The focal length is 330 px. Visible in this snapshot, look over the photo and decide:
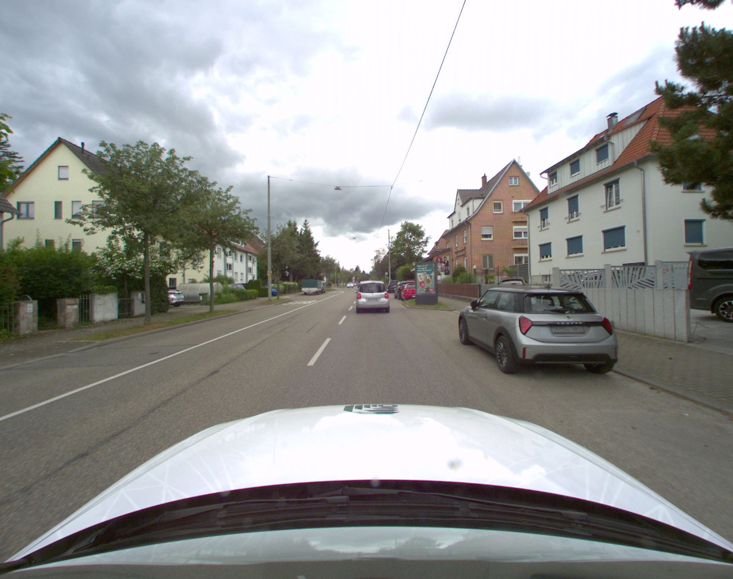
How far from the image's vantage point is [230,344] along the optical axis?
838 cm

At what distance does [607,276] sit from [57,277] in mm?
21524

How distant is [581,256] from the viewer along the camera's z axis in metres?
22.7

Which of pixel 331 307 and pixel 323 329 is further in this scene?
pixel 331 307

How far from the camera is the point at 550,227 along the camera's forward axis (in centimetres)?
2595

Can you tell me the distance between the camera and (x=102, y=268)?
51.8ft

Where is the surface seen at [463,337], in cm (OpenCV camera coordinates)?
(232, 113, 798)

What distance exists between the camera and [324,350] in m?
7.46

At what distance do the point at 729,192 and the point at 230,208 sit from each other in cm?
1702

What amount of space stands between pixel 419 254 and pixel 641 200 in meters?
46.4

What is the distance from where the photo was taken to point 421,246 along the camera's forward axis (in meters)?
66.3

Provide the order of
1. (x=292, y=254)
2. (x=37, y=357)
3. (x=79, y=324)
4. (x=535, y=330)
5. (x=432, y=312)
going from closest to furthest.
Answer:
1. (x=535, y=330)
2. (x=37, y=357)
3. (x=79, y=324)
4. (x=432, y=312)
5. (x=292, y=254)

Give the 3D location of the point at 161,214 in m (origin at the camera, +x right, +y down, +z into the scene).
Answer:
(-7.33, -2.64, 11.79)

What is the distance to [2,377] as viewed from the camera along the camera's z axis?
19.6 ft

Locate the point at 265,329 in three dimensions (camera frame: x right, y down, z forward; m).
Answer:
(-3.40, 1.31, 11.17)

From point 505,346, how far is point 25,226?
3257cm

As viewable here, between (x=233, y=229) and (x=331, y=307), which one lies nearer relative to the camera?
(x=233, y=229)

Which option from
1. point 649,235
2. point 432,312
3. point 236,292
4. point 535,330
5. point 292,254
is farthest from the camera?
point 292,254

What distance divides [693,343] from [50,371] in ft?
41.5

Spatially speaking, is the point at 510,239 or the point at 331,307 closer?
the point at 331,307

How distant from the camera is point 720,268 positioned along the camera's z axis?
28.7 ft

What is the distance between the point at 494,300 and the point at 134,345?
9006mm

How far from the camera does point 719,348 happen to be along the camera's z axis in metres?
6.37
